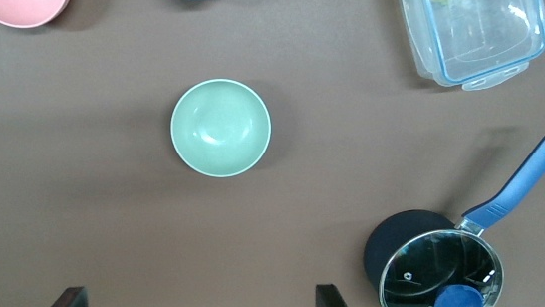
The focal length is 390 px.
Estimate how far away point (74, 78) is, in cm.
55.6
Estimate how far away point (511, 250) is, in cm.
60.8
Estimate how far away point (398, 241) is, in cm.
54.0
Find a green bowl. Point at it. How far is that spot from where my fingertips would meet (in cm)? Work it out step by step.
Where the fingertips would meet: pixel (203, 290), depth: about 16.4 cm
Green bowl: pixel (220, 121), depth: about 55.9 cm
Forward = object depth - fingertip depth = 55.9 - 16.4 = 39.5 cm
Right of the fingertips: about -0.1 cm
Down from the fingertips: about -10.2 cm
Distance = sqrt(forward^2 + right^2 + down^2) = sqrt(39.5^2 + (-0.1)^2 + (-10.2)^2) = 40.8 cm
